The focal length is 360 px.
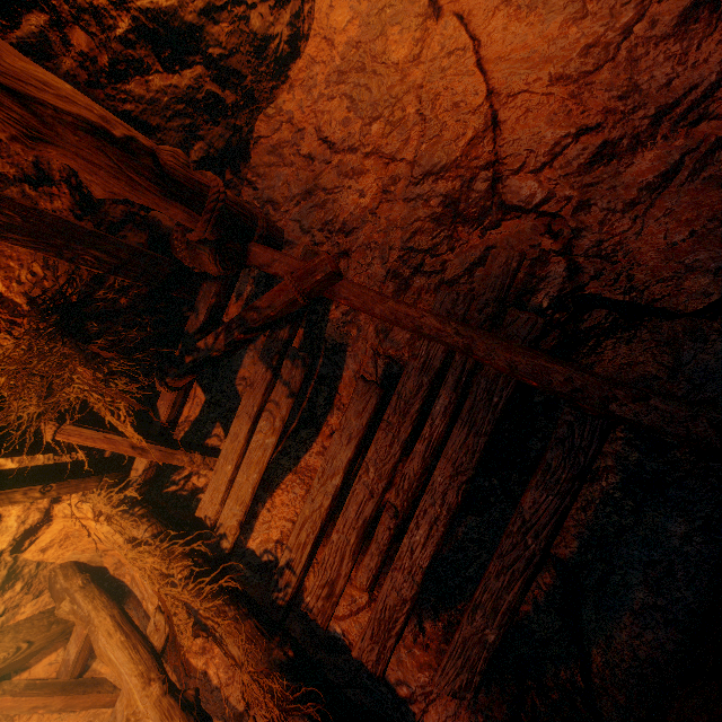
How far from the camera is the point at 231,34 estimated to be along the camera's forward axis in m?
3.06

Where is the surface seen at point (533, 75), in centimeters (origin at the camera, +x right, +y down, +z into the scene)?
(126, -209, 264)

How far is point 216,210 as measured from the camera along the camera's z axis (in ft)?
8.70

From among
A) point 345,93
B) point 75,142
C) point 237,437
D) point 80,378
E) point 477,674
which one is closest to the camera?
point 75,142

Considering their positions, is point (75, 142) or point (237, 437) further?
point (237, 437)

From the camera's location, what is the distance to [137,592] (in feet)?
12.3

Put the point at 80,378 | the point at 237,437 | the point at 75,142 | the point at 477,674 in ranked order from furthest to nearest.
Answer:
the point at 237,437, the point at 80,378, the point at 477,674, the point at 75,142

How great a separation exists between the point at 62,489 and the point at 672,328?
459 centimetres

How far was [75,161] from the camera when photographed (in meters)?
2.01

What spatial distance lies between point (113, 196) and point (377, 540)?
2.88 m

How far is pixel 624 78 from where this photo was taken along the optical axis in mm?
2537

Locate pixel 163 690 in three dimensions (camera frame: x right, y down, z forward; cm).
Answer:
(-164, 273, 298)

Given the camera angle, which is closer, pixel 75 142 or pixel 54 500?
pixel 75 142

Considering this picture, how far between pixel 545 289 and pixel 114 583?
5062 millimetres

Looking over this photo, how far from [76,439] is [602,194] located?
4387mm

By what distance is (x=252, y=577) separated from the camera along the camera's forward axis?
10.4 feet

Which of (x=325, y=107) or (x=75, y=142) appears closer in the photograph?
(x=75, y=142)

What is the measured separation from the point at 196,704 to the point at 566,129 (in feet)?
17.5

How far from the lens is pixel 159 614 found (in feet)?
11.0

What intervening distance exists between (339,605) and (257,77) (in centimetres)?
462

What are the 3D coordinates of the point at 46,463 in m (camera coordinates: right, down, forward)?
(-2.84, 0.92, 3.26)

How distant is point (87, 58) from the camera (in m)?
2.30

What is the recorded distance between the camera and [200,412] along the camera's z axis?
3947mm
